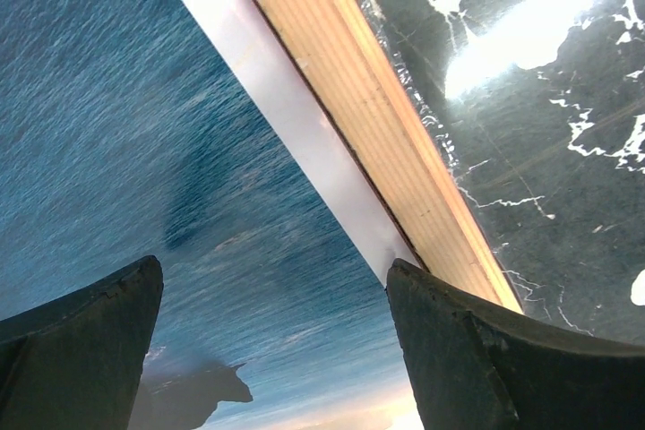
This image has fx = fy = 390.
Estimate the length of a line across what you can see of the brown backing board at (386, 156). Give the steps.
True span ≈ 2.2 cm
Opposite edges: (365, 170), (426, 131)
Apparent span = √((426 - 365)² + (170 - 131)²) = 72 px
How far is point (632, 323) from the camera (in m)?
0.157
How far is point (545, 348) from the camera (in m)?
0.063
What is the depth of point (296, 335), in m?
0.176
